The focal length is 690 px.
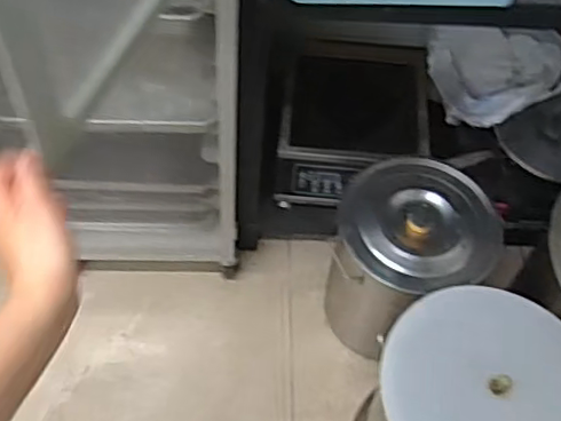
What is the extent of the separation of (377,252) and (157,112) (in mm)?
508

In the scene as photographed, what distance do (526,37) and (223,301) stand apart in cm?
96.0

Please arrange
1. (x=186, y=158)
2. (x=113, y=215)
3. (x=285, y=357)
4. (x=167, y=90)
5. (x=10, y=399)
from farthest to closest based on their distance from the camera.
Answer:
1. (x=186, y=158)
2. (x=285, y=357)
3. (x=113, y=215)
4. (x=167, y=90)
5. (x=10, y=399)

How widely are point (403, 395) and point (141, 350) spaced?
2.256 feet

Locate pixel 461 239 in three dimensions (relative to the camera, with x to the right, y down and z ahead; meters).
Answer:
(0.358, 0.058, 1.357)

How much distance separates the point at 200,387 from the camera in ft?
5.137

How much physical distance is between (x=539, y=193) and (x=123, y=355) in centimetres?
105.0

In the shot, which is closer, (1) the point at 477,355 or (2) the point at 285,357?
(1) the point at 477,355

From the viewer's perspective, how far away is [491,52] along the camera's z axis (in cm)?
163.3

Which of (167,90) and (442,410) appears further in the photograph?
(167,90)

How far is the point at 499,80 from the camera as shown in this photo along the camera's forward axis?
1.632 meters

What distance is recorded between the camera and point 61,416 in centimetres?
149.1

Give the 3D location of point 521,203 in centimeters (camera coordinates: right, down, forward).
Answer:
(58.9, -1.8, 168.0)

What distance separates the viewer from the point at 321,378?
1568 millimetres

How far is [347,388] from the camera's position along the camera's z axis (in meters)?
1.548

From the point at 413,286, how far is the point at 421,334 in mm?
235

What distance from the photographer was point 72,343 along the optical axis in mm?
1579

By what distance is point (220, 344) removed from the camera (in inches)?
63.69

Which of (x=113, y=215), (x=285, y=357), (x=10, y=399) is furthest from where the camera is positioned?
(x=285, y=357)

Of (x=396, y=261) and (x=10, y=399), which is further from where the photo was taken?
(x=396, y=261)

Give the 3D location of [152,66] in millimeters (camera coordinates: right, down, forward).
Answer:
(-234, -264, 1264)

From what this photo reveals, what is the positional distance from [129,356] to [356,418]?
1.741 ft

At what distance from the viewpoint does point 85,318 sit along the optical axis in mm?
1611
